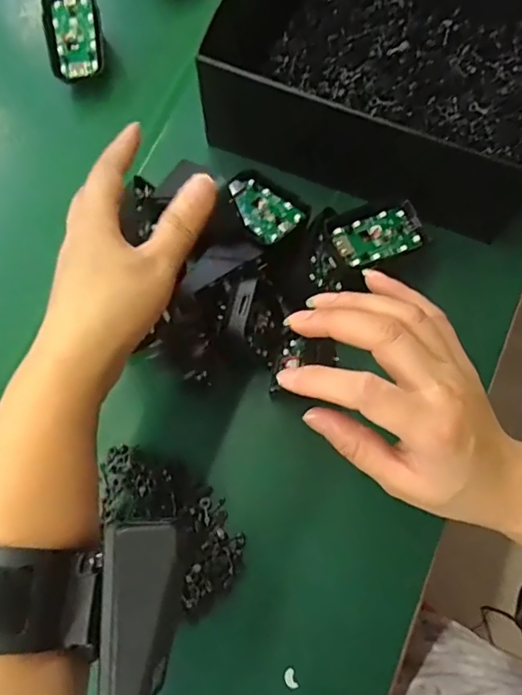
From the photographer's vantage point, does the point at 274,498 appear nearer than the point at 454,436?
No

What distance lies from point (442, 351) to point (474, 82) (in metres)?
0.271

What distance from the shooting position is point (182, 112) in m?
0.436

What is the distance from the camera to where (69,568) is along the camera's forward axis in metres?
0.214

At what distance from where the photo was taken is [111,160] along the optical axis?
0.926ft

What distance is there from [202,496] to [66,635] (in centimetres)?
14.1

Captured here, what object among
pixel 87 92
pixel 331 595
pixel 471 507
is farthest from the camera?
pixel 87 92

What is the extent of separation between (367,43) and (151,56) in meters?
0.180

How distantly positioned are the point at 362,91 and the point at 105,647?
1.238 feet

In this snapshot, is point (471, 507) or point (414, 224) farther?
point (414, 224)

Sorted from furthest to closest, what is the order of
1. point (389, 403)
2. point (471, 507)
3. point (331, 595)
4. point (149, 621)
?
point (331, 595)
point (471, 507)
point (389, 403)
point (149, 621)

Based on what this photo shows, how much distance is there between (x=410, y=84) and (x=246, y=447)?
30.4cm

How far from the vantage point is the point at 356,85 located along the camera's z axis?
0.389 meters

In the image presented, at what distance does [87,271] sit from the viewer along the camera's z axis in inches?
9.53

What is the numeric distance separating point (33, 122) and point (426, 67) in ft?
1.038

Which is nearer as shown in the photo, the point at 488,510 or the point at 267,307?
the point at 488,510

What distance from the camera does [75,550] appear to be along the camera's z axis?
0.216 metres

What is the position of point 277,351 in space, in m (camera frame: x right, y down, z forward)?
(0.011, 0.003, 0.366)

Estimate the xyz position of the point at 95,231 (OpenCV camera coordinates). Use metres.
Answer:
(-0.079, -0.055, 0.255)

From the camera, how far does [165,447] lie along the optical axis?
1.191 feet

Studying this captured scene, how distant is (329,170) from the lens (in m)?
0.433

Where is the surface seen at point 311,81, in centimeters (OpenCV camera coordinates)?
(3.7, -19.5, 39.0)

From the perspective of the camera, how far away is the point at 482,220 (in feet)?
1.289
